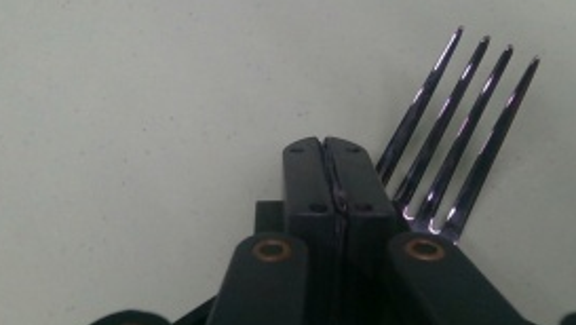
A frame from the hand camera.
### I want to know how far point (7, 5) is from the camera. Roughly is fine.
5 inches

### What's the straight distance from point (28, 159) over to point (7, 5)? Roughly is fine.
2 inches

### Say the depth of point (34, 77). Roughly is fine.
5 inches

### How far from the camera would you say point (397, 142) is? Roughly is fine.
5 inches

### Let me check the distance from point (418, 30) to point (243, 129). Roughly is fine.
2 inches

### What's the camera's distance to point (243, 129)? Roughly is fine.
5 inches

